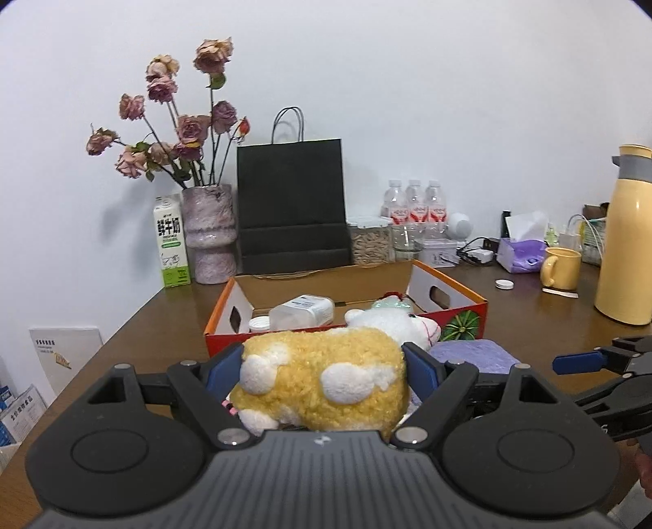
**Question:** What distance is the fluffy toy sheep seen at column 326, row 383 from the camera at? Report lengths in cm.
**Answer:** I'd say 11.8 centimetres.

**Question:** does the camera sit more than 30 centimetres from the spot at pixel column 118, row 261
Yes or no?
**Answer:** Yes.

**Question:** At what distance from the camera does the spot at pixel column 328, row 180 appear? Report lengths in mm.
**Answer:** Depth: 686 millimetres.

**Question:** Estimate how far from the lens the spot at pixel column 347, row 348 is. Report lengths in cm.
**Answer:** Roughly 13.0 centimetres.

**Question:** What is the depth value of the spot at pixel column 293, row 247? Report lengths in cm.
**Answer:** About 71.7 centimetres from the camera.

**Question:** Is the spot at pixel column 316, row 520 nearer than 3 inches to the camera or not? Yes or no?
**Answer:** Yes.

